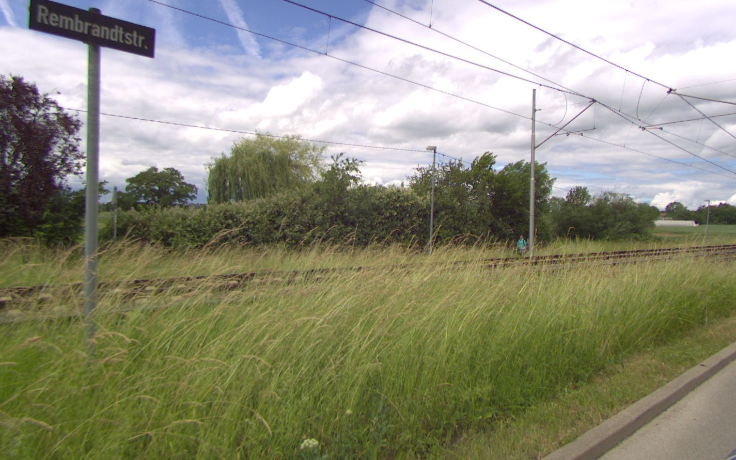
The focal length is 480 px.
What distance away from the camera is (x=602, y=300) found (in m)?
5.62

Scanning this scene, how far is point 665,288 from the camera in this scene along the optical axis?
22.9 ft

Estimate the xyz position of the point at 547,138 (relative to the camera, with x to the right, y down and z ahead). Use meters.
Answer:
(9.24, -4.55, 25.17)

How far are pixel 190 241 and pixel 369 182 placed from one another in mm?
11868

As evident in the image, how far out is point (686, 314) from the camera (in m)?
6.73

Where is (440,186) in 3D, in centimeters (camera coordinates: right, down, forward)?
(486, -280, 3238)

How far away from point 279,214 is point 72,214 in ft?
29.6

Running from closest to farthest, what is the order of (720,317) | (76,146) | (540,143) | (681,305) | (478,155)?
(681,305) → (720,317) → (76,146) → (540,143) → (478,155)

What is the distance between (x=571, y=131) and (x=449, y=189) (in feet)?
29.4

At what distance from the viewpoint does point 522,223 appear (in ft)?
121

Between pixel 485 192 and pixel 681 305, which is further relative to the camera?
pixel 485 192

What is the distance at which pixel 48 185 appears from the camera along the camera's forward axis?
16926mm

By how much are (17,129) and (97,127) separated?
1618cm

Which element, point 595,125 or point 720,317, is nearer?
point 720,317

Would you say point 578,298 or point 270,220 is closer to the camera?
point 578,298

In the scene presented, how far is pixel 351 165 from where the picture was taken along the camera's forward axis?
25.7m

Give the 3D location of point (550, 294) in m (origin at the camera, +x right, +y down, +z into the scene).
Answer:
(2.25, 0.76, 6.05)

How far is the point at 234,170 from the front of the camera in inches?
2077

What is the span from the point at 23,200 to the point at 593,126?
953 inches

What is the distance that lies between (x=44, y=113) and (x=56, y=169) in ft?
6.72

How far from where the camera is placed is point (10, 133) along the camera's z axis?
1632 cm

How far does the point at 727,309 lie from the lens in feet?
26.5

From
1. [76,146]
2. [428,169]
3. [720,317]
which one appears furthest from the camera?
[428,169]
